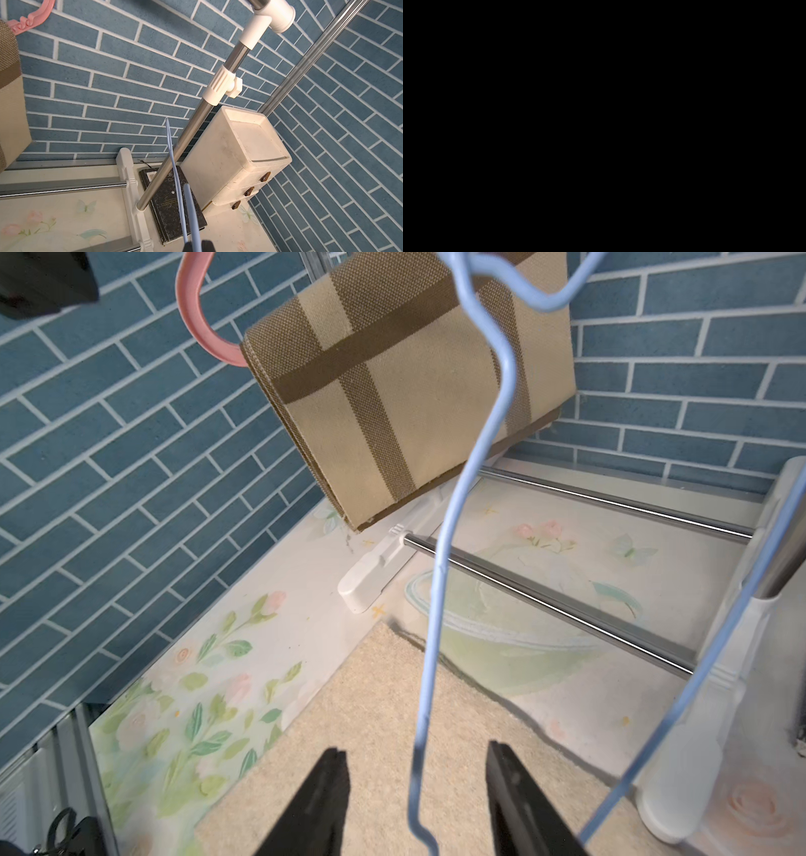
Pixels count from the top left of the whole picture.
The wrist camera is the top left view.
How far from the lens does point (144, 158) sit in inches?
25.43

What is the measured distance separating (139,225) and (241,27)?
0.507 meters

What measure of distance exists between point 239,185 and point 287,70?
0.430 metres

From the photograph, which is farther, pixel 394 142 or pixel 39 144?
pixel 394 142

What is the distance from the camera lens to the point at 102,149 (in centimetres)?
53.4

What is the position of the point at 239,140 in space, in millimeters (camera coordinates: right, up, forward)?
(101, -38, 494)

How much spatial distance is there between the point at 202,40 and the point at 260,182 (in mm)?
448

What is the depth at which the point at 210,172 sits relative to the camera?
21.98 inches

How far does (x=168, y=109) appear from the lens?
54.8 cm

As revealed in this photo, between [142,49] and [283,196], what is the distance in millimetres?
688

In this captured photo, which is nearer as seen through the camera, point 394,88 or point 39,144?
point 39,144

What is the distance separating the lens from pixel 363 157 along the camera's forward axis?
0.554m

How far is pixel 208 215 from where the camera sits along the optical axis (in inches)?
23.46

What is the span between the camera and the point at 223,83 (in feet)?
0.867

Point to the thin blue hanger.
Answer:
[191, 214]

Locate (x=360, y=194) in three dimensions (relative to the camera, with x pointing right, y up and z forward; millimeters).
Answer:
(477, -193, 552)

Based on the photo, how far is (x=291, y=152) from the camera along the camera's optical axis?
70.9 centimetres

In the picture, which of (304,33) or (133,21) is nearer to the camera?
(133,21)
